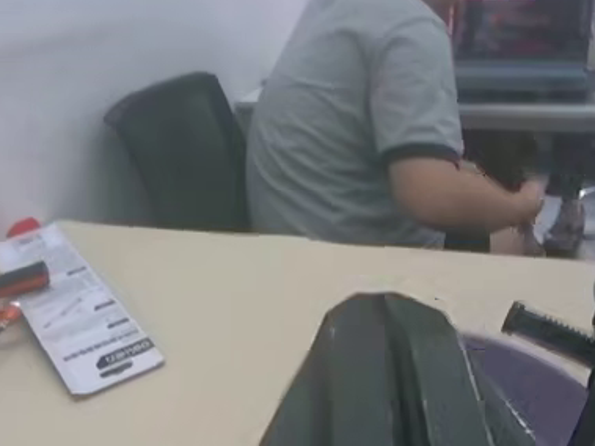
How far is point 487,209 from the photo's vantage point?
0.857 metres

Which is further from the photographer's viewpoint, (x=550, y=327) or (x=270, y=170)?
(x=270, y=170)

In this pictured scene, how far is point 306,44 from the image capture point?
96.7cm

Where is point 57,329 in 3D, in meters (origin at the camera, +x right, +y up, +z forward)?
(-0.232, -0.103, 0.604)

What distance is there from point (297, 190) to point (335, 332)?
0.902 meters

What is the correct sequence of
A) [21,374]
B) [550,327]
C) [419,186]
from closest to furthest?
[550,327] → [21,374] → [419,186]

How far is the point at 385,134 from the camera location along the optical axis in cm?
88.7

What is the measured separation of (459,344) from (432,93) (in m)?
0.848

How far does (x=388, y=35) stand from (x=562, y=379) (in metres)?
0.729

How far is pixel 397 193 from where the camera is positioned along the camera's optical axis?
0.894m

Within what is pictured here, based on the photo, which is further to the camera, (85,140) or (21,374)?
(85,140)

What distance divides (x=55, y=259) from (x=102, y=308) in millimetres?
142

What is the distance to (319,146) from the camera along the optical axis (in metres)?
0.956

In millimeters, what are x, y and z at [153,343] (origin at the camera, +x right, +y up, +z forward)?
(-133, -112, 574)

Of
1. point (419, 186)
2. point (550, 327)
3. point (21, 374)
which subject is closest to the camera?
point (550, 327)

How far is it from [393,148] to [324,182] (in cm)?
13.5

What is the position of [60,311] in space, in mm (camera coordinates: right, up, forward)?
(-239, -90, 633)

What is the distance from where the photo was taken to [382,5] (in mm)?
927

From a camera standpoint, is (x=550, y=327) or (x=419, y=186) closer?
(x=550, y=327)

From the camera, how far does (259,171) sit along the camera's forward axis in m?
1.008

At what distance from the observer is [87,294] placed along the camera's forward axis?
2.172ft

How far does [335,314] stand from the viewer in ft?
0.271

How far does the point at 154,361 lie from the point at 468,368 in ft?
1.680
